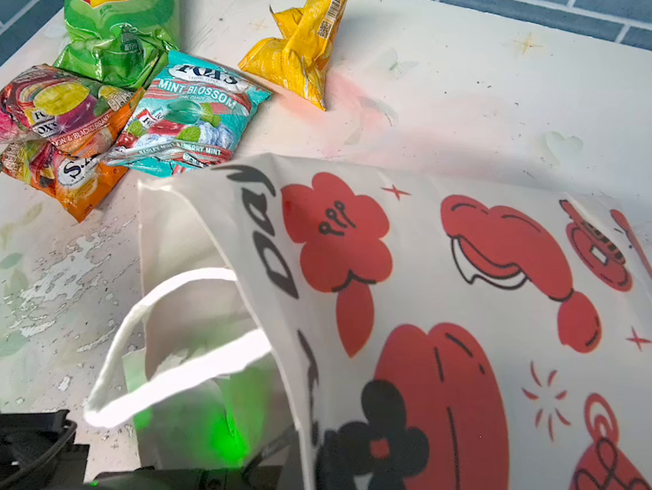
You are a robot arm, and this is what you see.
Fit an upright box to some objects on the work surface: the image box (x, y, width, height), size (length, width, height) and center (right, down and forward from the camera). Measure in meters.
teal candy bag: [104, 51, 166, 126], [0.141, 0.119, 0.050], [-0.144, -0.119, 0.409] m

